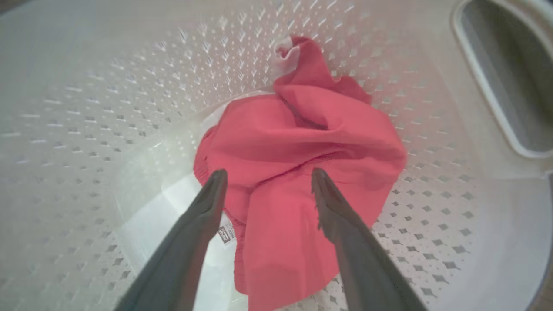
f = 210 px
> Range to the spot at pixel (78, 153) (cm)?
14.4 centimetres.
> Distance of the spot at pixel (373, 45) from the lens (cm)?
14.9 centimetres.
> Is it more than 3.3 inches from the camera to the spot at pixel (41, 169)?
Yes.
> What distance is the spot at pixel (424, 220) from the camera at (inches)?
6.7 inches.
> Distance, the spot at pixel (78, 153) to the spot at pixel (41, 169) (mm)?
24 millimetres.
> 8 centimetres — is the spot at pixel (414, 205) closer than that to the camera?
No.
